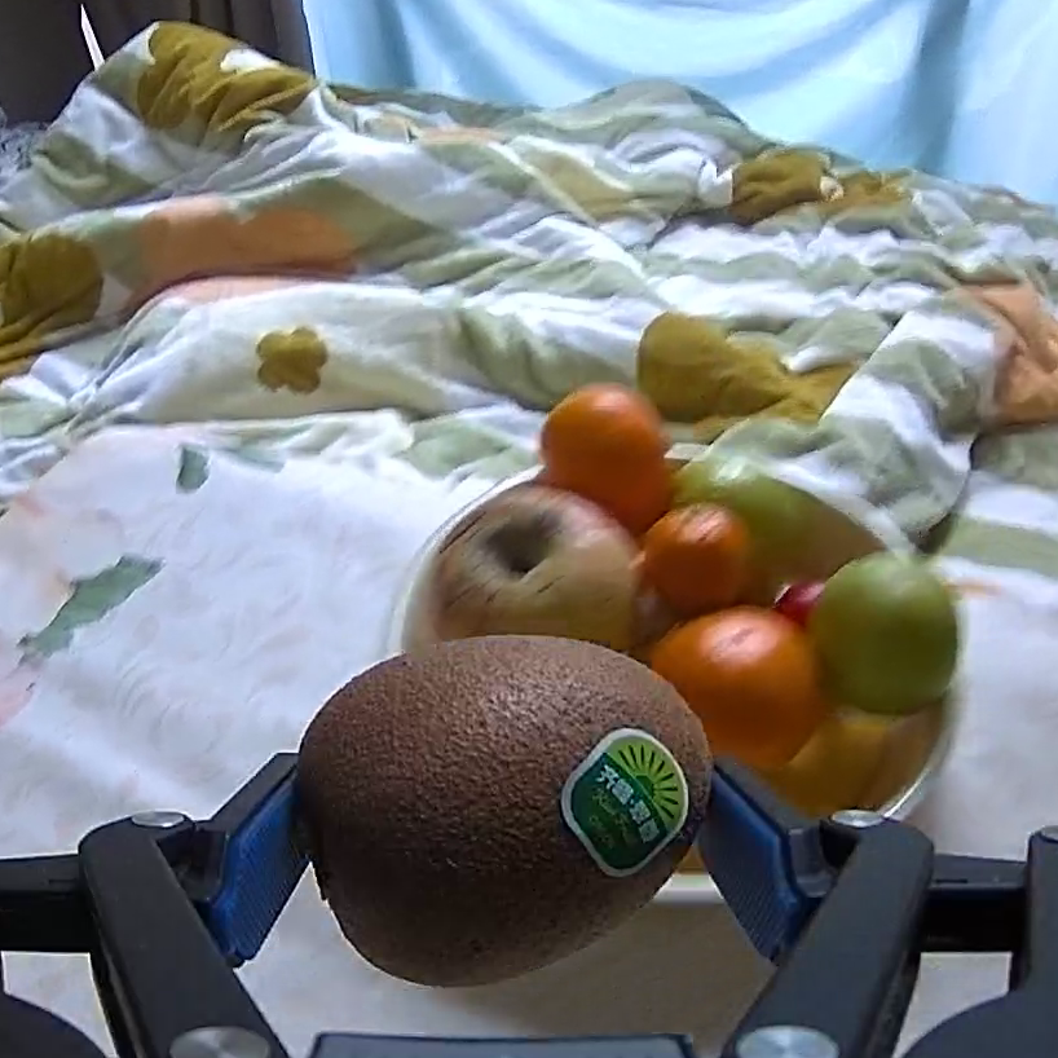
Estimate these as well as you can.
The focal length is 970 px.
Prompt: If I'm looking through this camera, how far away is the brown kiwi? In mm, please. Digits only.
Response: 112

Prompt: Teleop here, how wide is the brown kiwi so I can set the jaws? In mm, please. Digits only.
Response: 54

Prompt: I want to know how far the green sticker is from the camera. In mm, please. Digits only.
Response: 116

